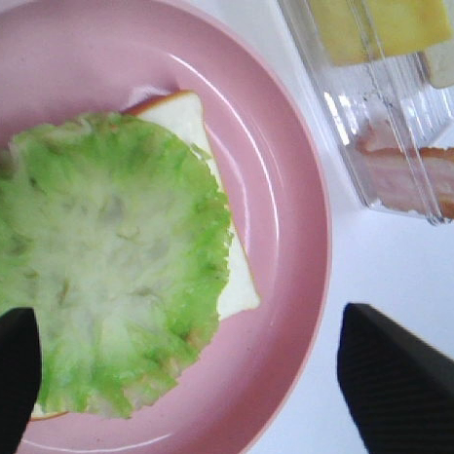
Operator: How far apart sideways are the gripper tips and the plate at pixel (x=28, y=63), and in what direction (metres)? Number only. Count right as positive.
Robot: -0.060
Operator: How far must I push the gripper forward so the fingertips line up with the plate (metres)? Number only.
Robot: 0.093
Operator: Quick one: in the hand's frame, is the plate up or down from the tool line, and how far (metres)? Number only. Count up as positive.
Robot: 0.060
